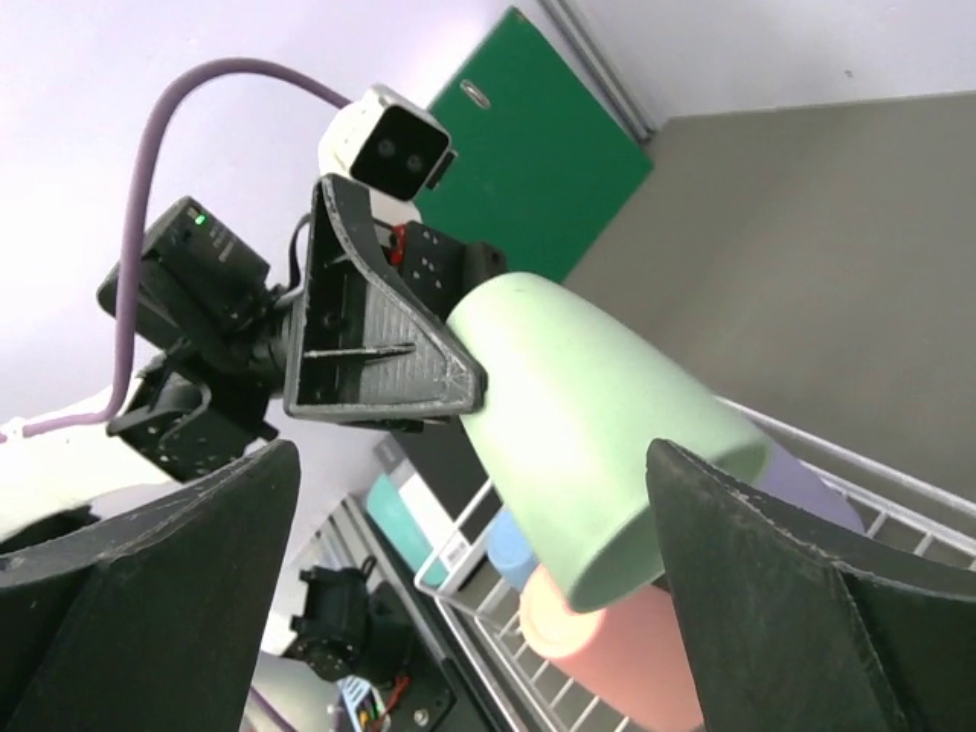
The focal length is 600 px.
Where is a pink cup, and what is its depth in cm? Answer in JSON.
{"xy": [621, 651], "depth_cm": 32.7}
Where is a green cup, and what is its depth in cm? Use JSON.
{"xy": [581, 395], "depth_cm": 17.7}
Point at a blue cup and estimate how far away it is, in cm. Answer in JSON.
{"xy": [510, 552], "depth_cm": 41.7}
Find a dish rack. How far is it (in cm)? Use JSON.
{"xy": [909, 514], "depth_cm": 36.1}
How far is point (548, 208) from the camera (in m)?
0.808
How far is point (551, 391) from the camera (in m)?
0.182
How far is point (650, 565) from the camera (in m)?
0.194
